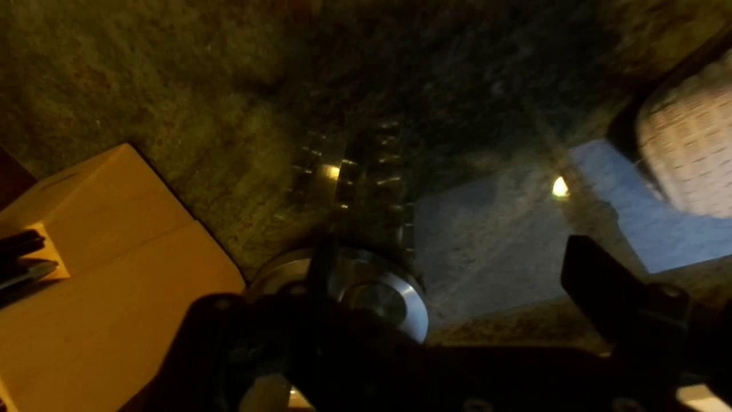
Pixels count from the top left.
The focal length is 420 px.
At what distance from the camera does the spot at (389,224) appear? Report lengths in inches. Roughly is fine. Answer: Roughly 16 inches.
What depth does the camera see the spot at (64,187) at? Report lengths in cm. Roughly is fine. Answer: It's roughly 31 centimeters from the lens.
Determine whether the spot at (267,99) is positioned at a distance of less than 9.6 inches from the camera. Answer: No.
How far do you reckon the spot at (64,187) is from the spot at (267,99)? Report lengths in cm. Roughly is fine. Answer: Around 17 centimeters, point to point.
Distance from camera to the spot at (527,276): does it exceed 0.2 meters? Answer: Yes.
